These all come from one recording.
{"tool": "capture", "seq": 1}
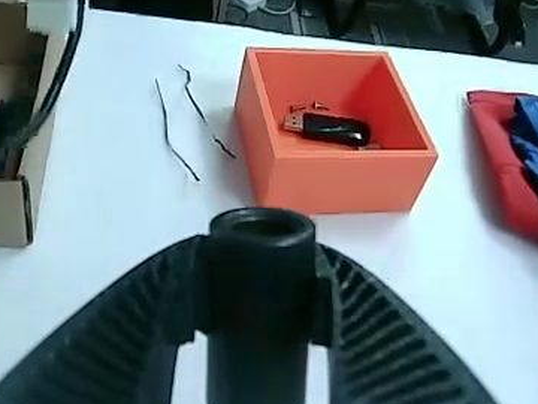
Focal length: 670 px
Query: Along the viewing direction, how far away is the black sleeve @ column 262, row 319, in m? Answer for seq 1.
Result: 0.126 metres
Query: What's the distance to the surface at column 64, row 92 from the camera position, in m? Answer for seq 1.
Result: 0.438 metres
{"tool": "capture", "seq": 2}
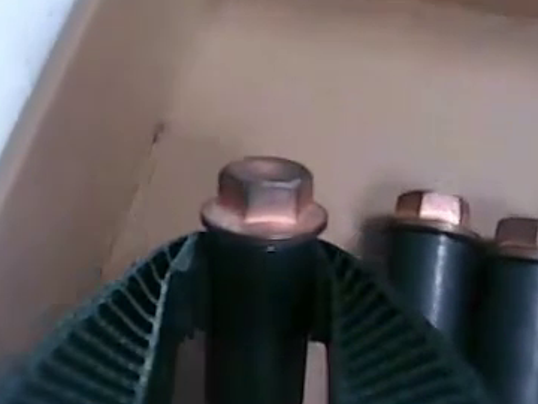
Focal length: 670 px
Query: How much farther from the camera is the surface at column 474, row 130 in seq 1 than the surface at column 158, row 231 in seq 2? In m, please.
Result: 0.323 metres
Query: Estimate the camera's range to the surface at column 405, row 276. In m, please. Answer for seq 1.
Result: 0.390 metres
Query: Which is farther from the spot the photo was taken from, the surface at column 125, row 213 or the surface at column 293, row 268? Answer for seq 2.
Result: the surface at column 125, row 213
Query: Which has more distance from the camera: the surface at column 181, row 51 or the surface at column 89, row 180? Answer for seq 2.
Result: the surface at column 181, row 51
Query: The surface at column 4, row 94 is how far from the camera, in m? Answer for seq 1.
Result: 0.423 metres
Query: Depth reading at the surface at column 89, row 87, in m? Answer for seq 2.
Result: 0.138 metres
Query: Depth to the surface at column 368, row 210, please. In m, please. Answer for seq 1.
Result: 0.415 metres
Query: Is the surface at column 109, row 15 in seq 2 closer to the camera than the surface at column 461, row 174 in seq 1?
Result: yes
